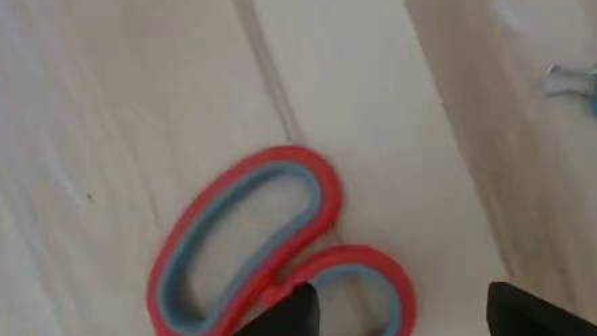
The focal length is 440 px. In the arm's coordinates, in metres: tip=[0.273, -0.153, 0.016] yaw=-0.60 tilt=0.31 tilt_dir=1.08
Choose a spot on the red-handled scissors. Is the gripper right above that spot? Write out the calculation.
Red-handled scissors: pixel (326, 205)
Spot straight below the gripper: (398, 284)
Gap right in the image ~ -0.021 m
Gap up in the image ~ 0.023 m
Image right, in the arm's axes = (cos(yaw), sin(yaw)) = (cos(-0.60), sin(-0.60)) = (0.825, -0.565)
Image up, in the arm's axes = (-sin(yaw), cos(yaw)) = (0.565, 0.825)
Move = gap right * image right + gap up * image up = -0.021 * (0.825, -0.565) + 0.023 * (0.565, 0.825) = (-0.004, 0.031) m
New position = tip + move = (0.273, -0.153) + (-0.004, 0.031) = (0.269, -0.122) m
Length of the move = sqrt((-0.004)**2 + 0.031**2) = 0.031 m
Lined up (within 0.02 m)? 0.031 >= 0.02, so no
